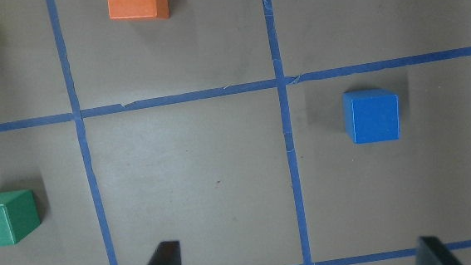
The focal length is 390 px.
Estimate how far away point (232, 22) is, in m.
0.440
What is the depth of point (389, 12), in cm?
43.6
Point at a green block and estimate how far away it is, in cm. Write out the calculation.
Position in the image: (19, 218)
Edges: (20, 190), (20, 240)
Apparent size = 240 − 190 = 50 px
Physical size ≈ 5.8 cm
Depth = focal length × physical size / apparent size = 390 × 5.8 / 50 = 45.2 cm
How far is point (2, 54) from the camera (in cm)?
45.0
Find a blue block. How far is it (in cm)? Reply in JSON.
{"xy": [370, 110], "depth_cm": 40.4}
